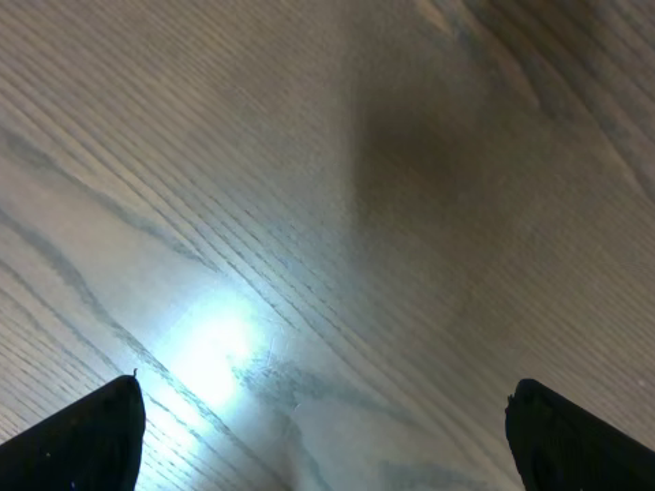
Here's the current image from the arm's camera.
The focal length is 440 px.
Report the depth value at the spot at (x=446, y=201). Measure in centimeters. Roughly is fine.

approximately 25 centimeters

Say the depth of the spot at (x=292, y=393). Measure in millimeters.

approximately 258 millimeters

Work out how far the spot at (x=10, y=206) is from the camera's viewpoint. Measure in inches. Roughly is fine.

approximately 10 inches

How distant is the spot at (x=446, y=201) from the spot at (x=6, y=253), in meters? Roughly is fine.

approximately 0.26 meters

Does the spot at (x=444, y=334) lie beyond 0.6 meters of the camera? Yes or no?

no

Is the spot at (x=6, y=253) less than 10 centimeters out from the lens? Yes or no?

no

